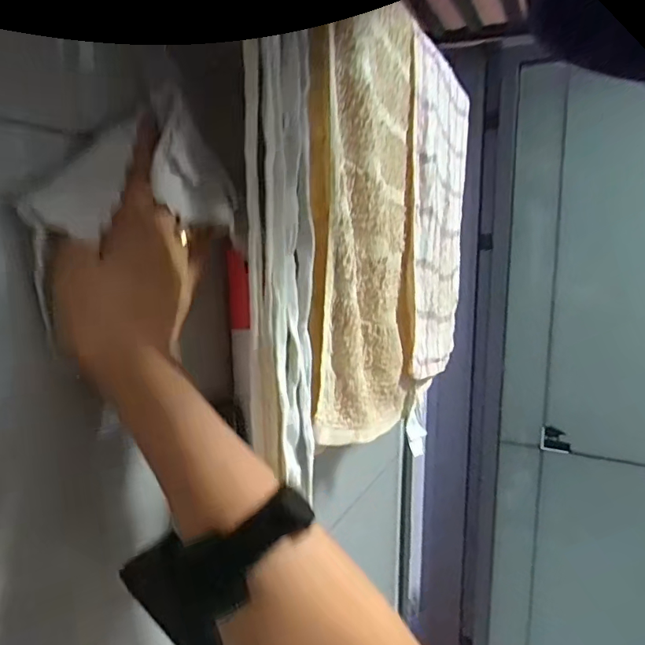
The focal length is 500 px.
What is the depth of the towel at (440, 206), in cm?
54.3
